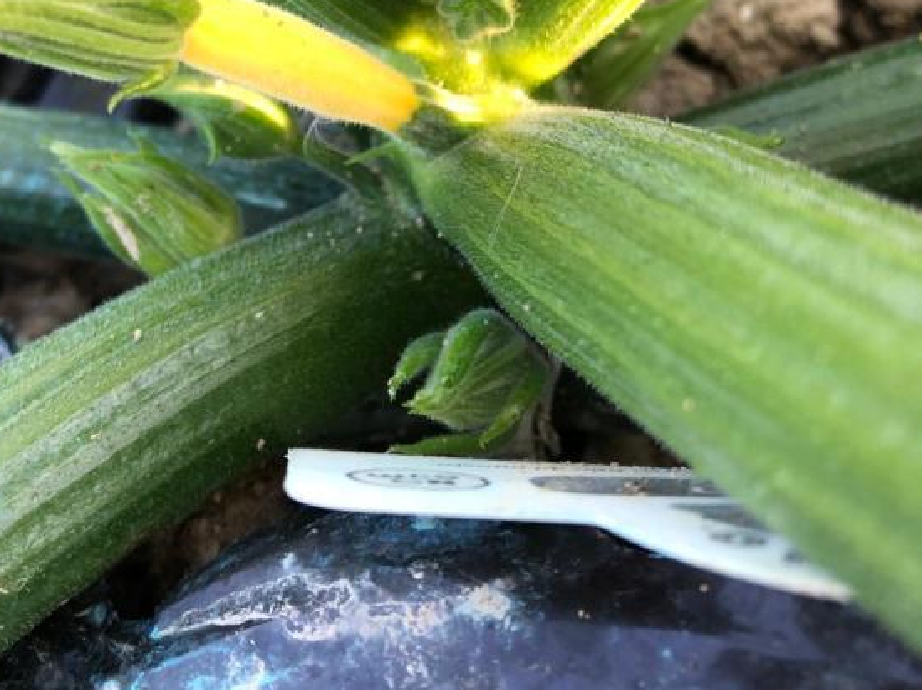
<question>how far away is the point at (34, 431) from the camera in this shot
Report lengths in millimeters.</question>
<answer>357 millimetres</answer>
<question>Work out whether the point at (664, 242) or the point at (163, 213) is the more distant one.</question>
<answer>The point at (163, 213)</answer>
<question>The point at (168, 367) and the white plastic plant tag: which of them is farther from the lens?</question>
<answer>The point at (168, 367)</answer>
